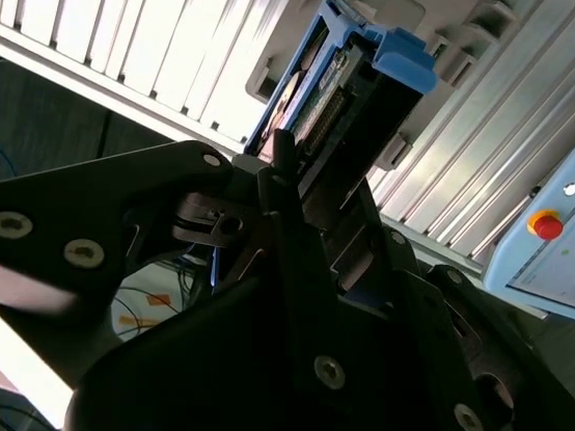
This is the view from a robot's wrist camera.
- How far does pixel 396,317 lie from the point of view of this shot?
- about 9.5 cm
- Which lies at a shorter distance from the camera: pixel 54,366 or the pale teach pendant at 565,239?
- pixel 54,366
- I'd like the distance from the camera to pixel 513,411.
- about 9.6 cm
